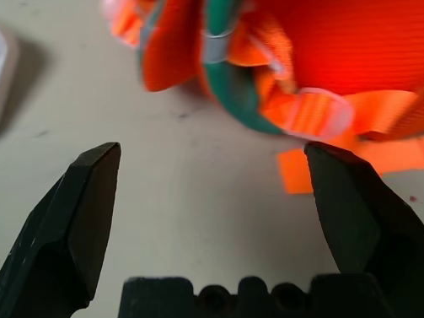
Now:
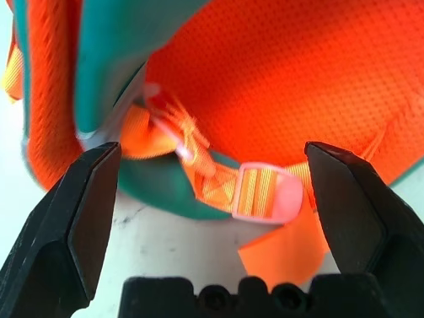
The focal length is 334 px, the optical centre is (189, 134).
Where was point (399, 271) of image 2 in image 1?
on the gripper
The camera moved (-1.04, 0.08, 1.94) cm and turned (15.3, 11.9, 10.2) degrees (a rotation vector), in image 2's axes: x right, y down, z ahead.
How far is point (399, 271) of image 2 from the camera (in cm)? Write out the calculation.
In image 1: it moves with the camera, so can't triangulate
Estimated depth ≈ 7.5 cm
